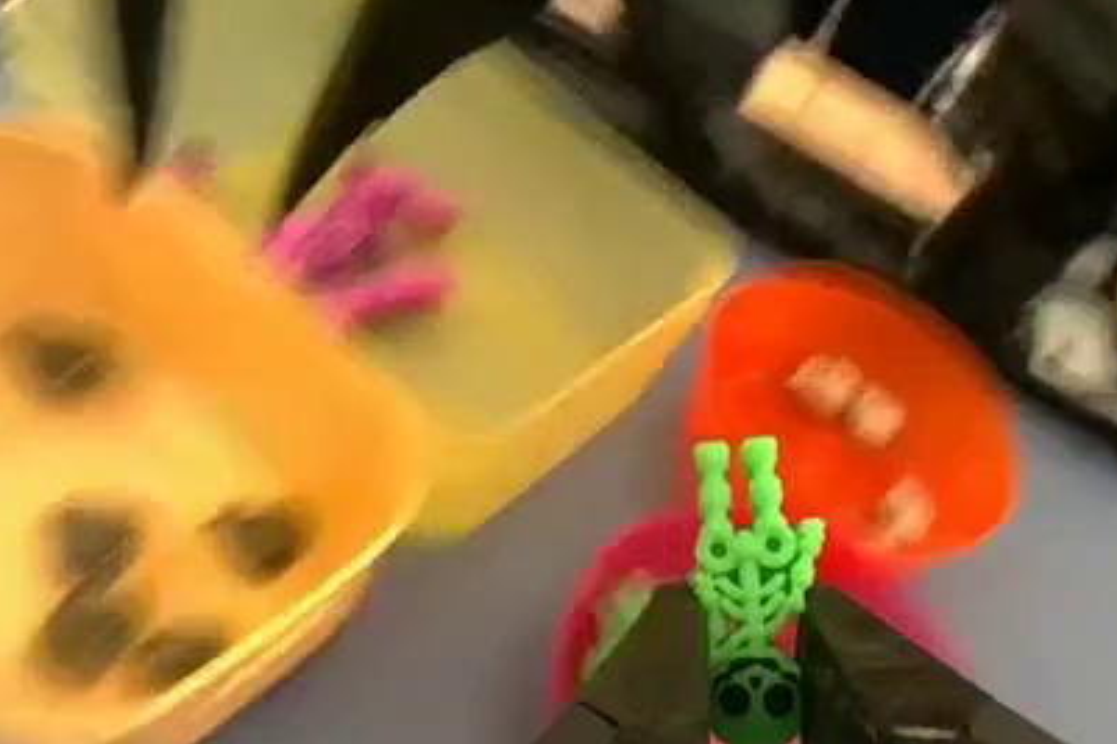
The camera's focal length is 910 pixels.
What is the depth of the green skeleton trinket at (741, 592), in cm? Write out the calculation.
Actual size ~ 1.2 cm
Endpoints: (694, 589), (802, 596)
Size in pixels = sqrt((802 - 694)**2 + (596 - 589)**2) = 108 px
Depth = focal length * actual size / size in pixels = 910 * 1.2 / 108 = 10.1 cm
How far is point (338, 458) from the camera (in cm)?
24.0
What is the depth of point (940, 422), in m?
0.338
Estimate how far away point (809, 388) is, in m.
0.342
